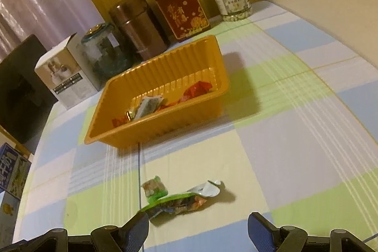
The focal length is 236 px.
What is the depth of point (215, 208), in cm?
29.4
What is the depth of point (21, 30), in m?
1.096
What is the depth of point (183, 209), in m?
0.297
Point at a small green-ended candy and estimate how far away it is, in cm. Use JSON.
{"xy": [153, 188], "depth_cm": 33.5}
